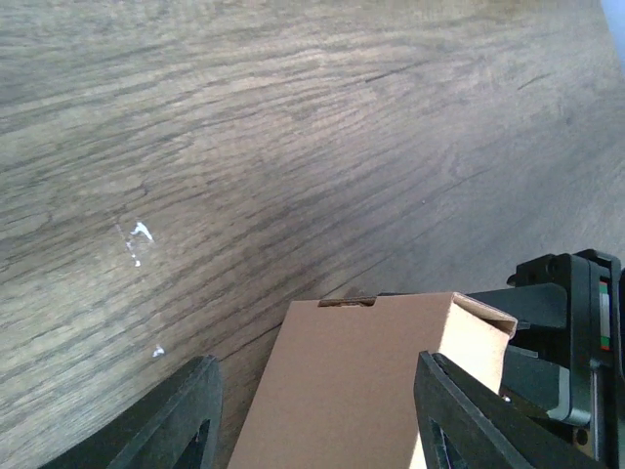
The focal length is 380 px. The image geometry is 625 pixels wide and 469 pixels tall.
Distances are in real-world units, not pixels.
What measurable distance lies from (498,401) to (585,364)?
117 mm

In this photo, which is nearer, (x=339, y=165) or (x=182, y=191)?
(x=182, y=191)

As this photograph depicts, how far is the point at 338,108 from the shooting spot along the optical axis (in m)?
0.270

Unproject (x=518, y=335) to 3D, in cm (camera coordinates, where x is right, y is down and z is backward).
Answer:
(9.9, 4.8, -18.7)

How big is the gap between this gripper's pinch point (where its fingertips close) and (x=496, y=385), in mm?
67

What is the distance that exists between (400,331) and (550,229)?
330mm

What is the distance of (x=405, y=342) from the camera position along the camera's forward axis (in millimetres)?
129

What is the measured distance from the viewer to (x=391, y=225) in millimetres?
284

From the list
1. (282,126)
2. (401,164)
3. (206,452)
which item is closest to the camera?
(206,452)

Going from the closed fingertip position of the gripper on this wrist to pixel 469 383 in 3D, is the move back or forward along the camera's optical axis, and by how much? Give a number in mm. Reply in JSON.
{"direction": "back", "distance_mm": 21}

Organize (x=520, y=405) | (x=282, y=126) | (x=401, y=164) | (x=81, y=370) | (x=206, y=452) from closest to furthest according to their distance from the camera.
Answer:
(x=206, y=452) < (x=520, y=405) < (x=81, y=370) < (x=282, y=126) < (x=401, y=164)

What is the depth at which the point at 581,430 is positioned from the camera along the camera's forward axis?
6.00 inches

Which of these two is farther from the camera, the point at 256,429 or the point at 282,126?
the point at 282,126

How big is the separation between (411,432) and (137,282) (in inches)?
6.03

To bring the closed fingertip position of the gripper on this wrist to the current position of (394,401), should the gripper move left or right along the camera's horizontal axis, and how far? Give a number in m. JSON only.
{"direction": "right", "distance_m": 0.024}

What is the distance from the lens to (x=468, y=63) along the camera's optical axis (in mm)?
345

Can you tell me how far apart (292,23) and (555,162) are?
312 millimetres

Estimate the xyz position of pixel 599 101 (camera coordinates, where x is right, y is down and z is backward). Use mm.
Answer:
(344, -166, -460)

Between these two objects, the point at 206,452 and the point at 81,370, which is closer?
the point at 206,452

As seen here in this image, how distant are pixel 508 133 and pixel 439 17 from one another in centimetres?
12.5

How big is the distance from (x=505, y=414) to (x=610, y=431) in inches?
5.10

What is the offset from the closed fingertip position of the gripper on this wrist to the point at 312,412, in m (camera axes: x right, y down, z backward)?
(-0.002, 0.038, -0.063)

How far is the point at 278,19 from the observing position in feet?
0.830

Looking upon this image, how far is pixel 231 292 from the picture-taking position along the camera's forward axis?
222 mm

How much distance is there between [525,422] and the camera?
60mm

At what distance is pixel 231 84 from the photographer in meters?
0.233

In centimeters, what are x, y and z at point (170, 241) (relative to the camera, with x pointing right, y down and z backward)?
(-7.9, 0.2, -20.8)
